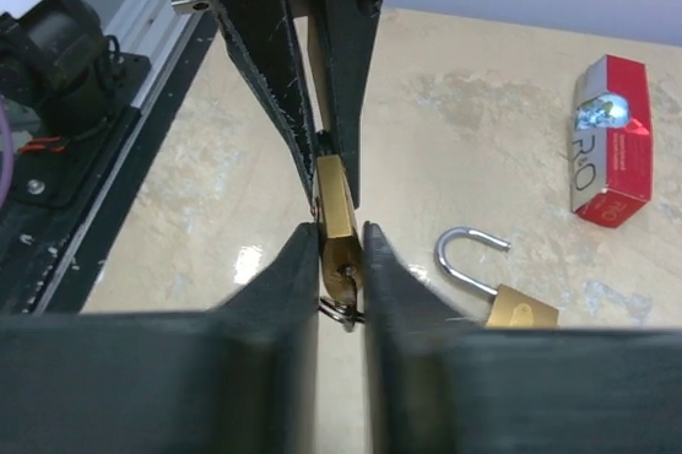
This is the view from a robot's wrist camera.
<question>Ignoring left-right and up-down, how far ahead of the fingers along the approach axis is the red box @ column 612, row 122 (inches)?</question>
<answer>10.0 inches</answer>
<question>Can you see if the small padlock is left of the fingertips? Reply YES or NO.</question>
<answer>NO</answer>
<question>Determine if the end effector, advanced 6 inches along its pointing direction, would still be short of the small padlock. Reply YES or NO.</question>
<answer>NO</answer>
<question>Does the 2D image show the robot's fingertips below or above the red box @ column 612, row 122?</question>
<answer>below</answer>
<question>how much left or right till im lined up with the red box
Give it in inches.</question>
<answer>right: 10.2 inches</answer>
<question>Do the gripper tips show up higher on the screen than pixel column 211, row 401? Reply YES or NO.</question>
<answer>YES</answer>
